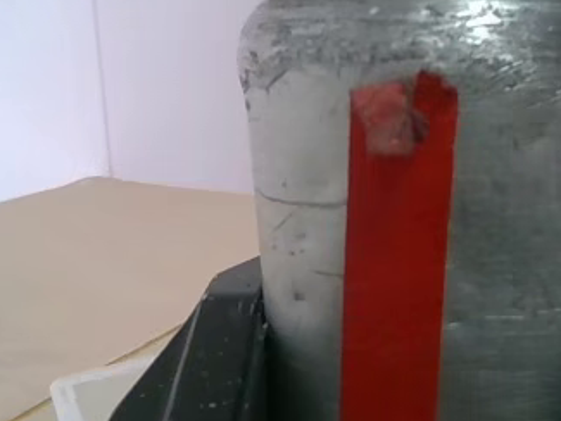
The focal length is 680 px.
- the jar at (442, 320) camera distance: 6 centimeters
- distance between the surface at (442, 123) and the jar at (442, 320): 2 centimeters
- the surface at (442, 123) z-depth: 6 centimeters
- the surface at (411, 347) to the surface at (453, 152) straight line: 2 centimeters
- the surface at (416, 375)–the surface at (264, 218) distance: 2 centimeters
